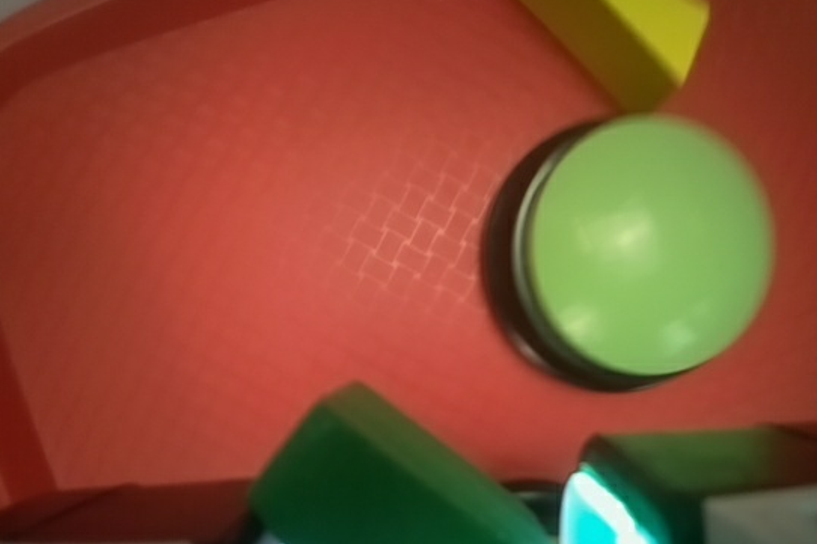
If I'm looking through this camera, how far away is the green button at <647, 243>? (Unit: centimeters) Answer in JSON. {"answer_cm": 12.6}
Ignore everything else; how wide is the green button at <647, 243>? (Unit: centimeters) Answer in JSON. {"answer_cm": 6.9}
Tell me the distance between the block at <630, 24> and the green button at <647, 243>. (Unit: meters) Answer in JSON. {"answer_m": 0.059}
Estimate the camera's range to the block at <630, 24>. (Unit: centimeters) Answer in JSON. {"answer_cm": 12.8}
